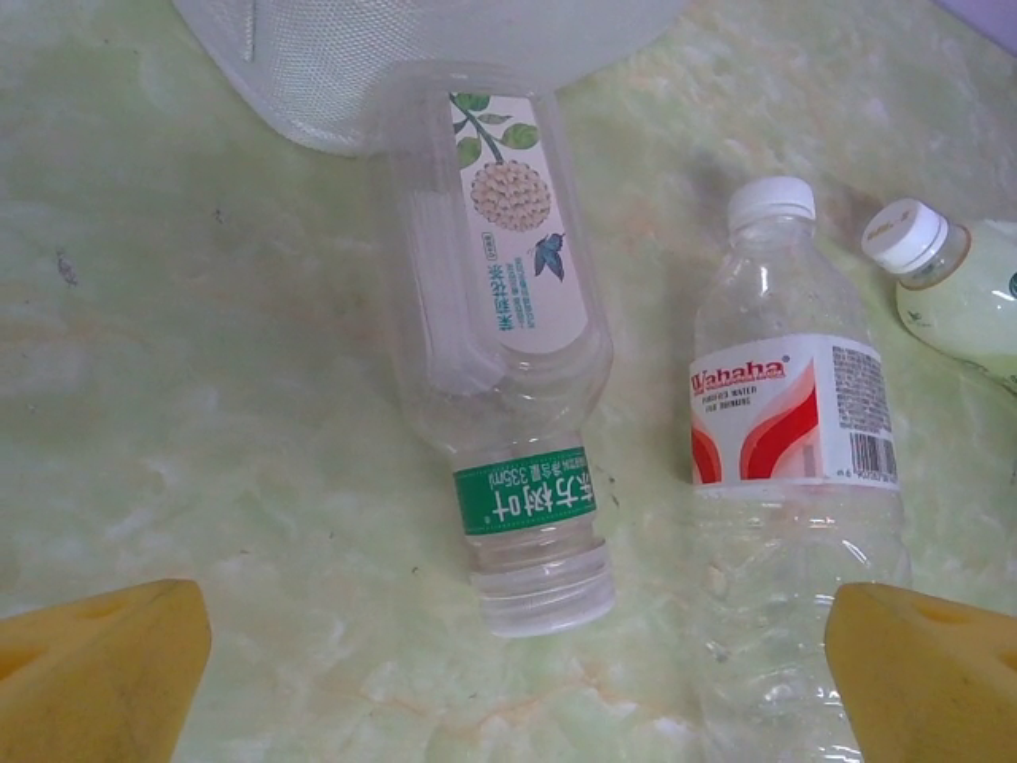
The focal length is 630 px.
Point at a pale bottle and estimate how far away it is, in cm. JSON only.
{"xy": [954, 278], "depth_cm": 27.6}
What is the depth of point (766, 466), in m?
0.200
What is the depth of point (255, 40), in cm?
17.9
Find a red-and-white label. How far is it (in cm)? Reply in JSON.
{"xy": [787, 477], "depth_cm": 19.6}
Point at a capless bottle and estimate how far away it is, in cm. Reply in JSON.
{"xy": [501, 334], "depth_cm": 16.5}
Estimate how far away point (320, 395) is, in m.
0.199
